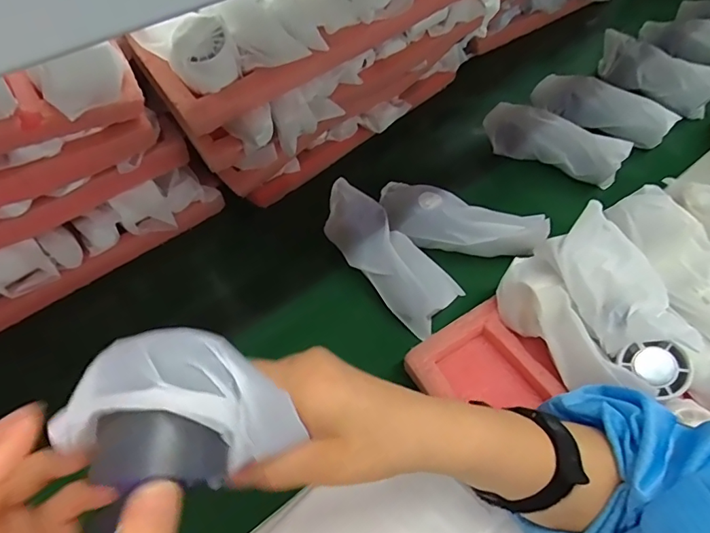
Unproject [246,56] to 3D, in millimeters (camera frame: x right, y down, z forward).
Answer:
(-110, -213, 486)

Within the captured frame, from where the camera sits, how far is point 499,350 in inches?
18.88

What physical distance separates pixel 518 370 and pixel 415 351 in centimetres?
10.1

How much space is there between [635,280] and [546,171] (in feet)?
0.972

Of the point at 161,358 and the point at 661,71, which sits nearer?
the point at 161,358

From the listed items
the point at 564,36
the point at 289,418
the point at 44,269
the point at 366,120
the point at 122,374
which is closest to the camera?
the point at 122,374

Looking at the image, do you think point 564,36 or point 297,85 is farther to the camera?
point 564,36

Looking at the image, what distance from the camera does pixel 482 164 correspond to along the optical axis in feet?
2.413

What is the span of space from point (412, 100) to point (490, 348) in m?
0.476

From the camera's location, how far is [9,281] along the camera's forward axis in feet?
1.695

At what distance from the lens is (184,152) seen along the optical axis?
1.921 ft

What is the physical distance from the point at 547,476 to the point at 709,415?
0.180 m

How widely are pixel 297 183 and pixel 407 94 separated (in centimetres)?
27.2

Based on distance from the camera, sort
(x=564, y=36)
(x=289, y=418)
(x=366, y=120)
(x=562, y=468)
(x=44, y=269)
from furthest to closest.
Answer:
1. (x=564, y=36)
2. (x=366, y=120)
3. (x=44, y=269)
4. (x=562, y=468)
5. (x=289, y=418)

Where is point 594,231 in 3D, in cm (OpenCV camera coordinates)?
(22.1, -3.2, 44.4)

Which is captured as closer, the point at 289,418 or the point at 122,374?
the point at 122,374

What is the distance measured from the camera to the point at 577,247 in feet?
1.458

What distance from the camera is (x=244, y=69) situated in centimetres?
49.5

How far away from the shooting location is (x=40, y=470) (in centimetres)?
21.0

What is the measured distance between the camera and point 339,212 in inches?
21.63

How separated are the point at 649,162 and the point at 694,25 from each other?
275 millimetres

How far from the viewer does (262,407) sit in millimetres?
221

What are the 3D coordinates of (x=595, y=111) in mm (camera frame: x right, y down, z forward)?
(352, -227, 702)
